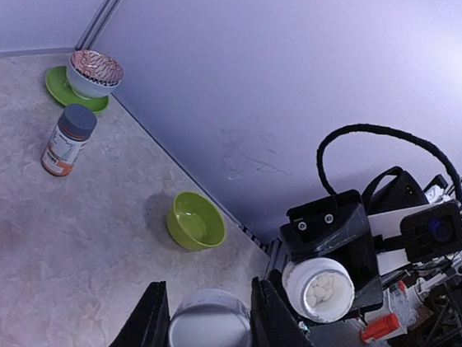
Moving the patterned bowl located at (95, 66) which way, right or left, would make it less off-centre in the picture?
right

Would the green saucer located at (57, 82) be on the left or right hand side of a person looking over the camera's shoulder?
left

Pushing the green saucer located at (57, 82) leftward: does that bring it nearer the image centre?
no

